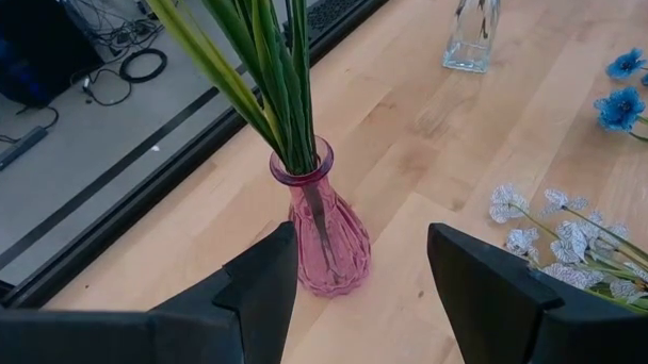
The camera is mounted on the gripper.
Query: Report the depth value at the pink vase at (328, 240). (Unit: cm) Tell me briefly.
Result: The pink vase at (328, 240) appears at a camera distance of 23.5 centimetres.
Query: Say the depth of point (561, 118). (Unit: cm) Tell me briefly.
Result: The distance from the camera to point (561, 118) is 35.7 centimetres.
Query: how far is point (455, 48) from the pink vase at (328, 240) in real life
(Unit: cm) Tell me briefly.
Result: A string stretched from the pink vase at (328, 240) to point (455, 48) would measure 30.6 centimetres.
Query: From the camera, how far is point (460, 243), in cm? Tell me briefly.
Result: The camera is separated from point (460, 243) by 8.6 centimetres.
